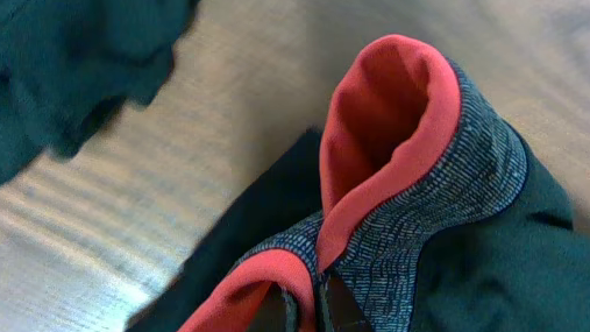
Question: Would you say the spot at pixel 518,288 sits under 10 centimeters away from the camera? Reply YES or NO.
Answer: NO

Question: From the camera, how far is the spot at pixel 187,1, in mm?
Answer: 193 millimeters

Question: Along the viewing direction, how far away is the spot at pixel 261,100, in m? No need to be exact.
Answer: 0.20 meters

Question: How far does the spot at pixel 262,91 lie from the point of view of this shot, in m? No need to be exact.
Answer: 0.21 meters

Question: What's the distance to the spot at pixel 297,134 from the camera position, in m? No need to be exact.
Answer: 0.20 meters

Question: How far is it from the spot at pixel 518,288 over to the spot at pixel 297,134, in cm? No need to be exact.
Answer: 14 centimeters

